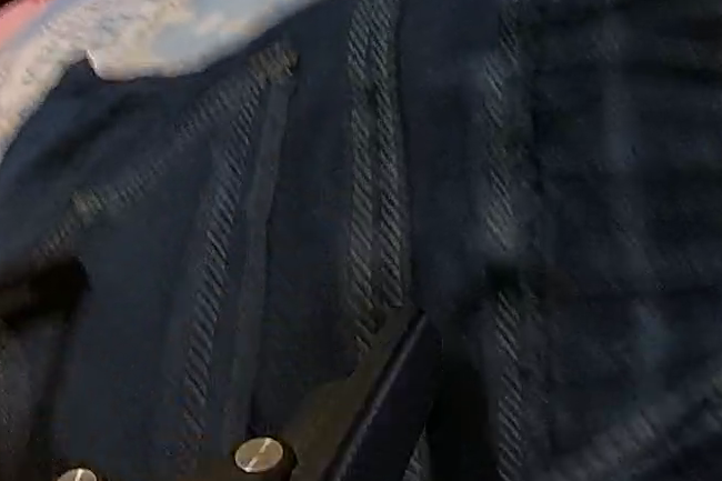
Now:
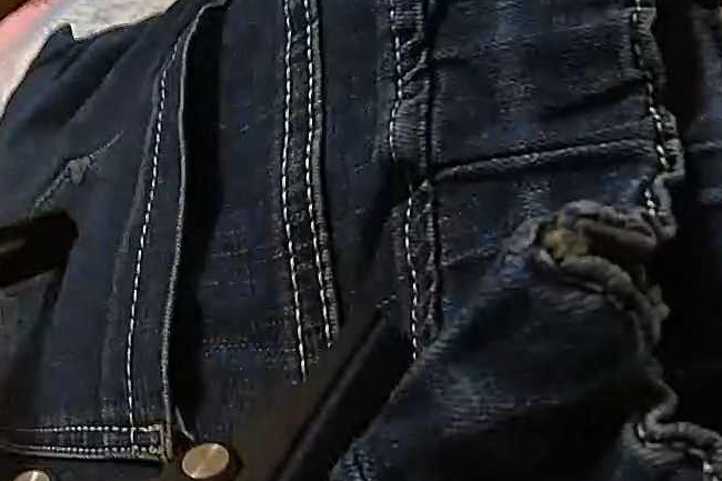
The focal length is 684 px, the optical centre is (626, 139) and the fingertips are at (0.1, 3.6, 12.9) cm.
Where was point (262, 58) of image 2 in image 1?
[332, 135]
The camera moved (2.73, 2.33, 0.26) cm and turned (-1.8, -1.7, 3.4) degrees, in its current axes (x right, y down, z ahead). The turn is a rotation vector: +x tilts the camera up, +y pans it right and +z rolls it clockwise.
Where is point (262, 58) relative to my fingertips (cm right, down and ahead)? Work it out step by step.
Match in image 1: (332, 135)
Lens distortion: too large to triangulate
Depth by eye: about 14.3 cm
Right of the camera: about -8.5 cm
Down from the camera: about -1.9 cm
From the fingertips = (right, down, depth) - fingertips = (-8.5, -1.9, 14.3) - (0.1, 3.6, 12.9) = (-8.6, -5.5, 1.4) cm
Between the fingers? no
